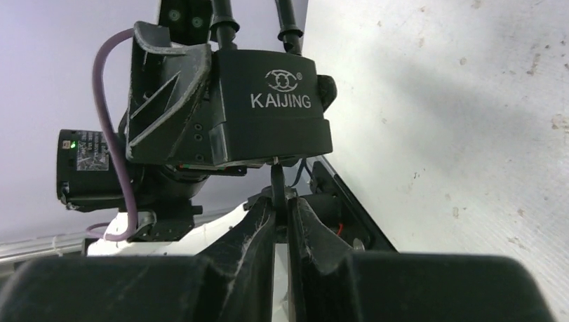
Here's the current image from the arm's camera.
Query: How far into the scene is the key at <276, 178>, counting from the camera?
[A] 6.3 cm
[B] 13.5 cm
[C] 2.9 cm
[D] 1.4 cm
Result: B
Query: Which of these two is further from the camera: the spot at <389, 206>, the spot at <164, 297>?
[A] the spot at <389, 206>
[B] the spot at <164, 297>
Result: A
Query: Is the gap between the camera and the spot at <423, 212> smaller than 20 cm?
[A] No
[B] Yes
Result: A
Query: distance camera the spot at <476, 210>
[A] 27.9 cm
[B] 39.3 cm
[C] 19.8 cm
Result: A
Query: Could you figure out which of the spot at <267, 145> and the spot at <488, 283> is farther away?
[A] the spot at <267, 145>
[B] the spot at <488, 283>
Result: A
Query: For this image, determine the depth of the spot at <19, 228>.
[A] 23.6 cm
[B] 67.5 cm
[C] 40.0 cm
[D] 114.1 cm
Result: B
